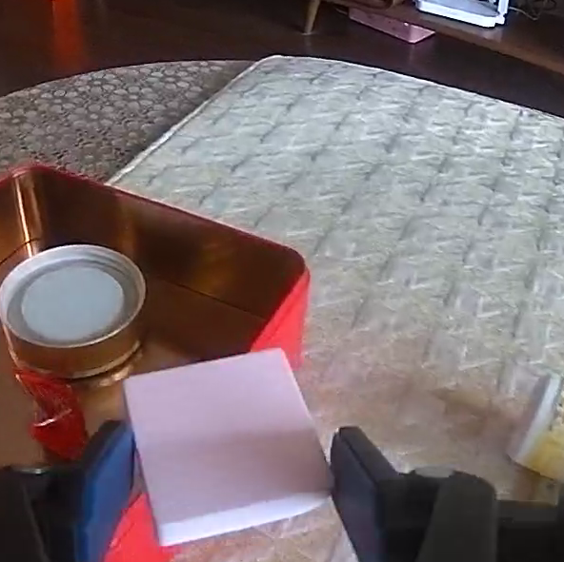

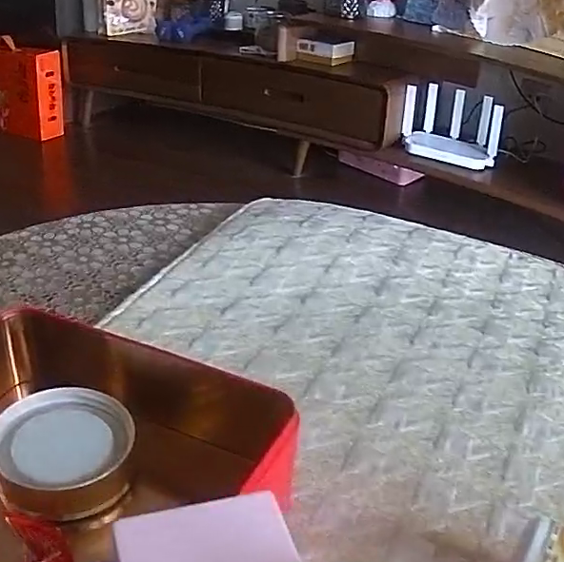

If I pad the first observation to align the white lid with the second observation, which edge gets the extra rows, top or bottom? Top.
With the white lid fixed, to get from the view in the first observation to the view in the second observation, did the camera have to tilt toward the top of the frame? Yes.
